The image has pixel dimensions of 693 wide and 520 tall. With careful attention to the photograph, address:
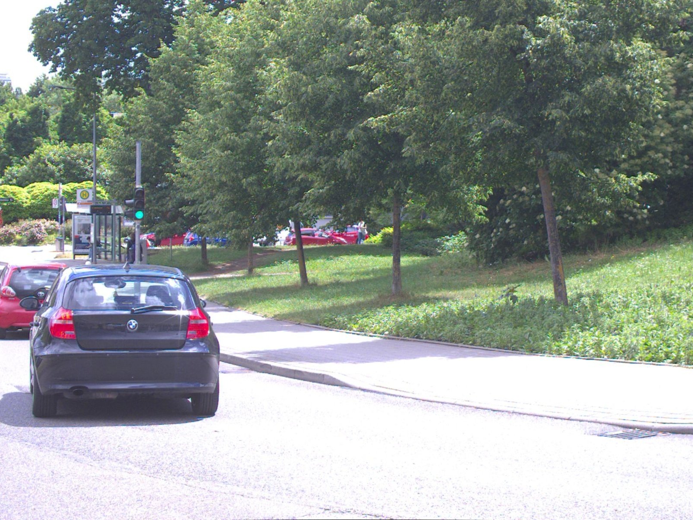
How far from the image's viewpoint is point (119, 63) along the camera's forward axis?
66035 millimetres

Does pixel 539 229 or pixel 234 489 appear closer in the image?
pixel 234 489

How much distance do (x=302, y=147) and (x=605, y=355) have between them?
14.6 m

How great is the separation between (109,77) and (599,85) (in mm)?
46359

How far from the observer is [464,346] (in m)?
22.4

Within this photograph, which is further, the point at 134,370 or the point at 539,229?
the point at 539,229

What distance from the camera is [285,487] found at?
9795 mm

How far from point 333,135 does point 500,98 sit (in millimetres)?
8530

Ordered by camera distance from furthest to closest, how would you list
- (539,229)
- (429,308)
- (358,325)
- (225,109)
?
1. (225,109)
2. (539,229)
3. (429,308)
4. (358,325)

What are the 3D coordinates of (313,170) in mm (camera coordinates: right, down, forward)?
(-709, -1890, 31646)

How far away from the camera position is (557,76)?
2217 centimetres

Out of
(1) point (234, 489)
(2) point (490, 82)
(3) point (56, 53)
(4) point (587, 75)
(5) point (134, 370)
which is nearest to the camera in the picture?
(1) point (234, 489)

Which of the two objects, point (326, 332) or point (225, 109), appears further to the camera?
point (225, 109)

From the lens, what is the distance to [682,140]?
117 ft

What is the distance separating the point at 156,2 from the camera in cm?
6510

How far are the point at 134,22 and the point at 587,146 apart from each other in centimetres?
4689

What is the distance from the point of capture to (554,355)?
1998 centimetres

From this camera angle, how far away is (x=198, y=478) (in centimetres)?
1007

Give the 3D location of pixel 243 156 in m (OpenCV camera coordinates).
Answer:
(-2.69, -2.70, 38.92)

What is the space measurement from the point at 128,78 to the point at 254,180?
32123 mm

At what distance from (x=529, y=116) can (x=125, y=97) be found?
48.4m

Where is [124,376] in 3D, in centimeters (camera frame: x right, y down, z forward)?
(-191, 99, 1276)

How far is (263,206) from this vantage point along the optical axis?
1582 inches
